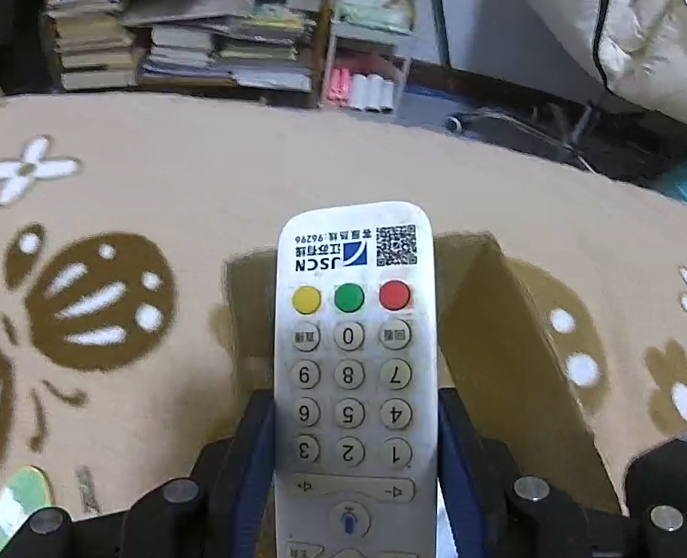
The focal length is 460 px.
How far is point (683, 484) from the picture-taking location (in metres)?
0.090

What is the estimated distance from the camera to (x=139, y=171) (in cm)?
37.3

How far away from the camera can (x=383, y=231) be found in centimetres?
11.8

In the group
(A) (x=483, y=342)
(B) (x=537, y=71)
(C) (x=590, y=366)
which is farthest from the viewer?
(B) (x=537, y=71)

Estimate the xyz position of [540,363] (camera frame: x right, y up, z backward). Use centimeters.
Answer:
(9.7, -4.2, -21.2)

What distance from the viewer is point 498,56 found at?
49.81 inches

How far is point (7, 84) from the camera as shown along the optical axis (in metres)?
0.889

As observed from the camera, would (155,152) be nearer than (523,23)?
Yes

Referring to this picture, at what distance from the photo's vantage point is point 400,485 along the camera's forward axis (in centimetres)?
10.0

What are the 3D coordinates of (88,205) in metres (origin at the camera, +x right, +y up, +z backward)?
(-0.211, 0.061, -0.339)

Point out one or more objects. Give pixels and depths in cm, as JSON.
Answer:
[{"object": "cardboard box", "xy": [504, 349], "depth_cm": 24.1}, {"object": "patterned rug", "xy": [137, 184], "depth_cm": 36.2}, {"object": "white remote control", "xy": [354, 454], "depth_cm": 10.4}]

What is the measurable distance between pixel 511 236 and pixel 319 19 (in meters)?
0.827

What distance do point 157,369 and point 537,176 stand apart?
1.385 ft

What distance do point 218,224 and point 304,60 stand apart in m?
0.858

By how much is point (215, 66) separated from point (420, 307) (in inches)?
43.76

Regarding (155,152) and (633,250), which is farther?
(633,250)

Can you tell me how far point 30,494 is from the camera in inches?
8.29

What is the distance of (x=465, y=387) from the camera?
0.952 ft
